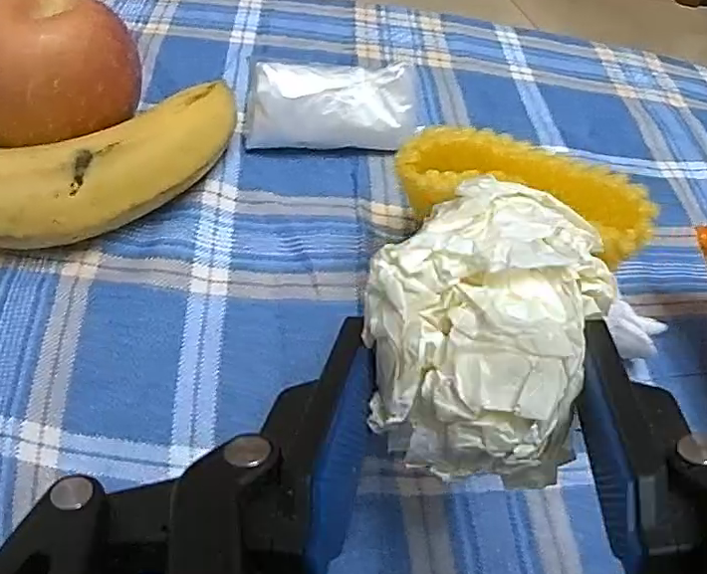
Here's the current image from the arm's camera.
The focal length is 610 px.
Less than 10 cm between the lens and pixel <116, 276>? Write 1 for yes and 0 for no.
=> 0
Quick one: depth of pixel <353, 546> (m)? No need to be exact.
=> roughly 0.16 m
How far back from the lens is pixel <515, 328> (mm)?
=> roughly 97 mm
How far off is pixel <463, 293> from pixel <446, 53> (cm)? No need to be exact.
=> roughly 25 cm
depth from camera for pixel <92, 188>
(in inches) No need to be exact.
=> roughly 7 in
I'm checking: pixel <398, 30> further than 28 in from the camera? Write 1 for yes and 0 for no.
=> 0
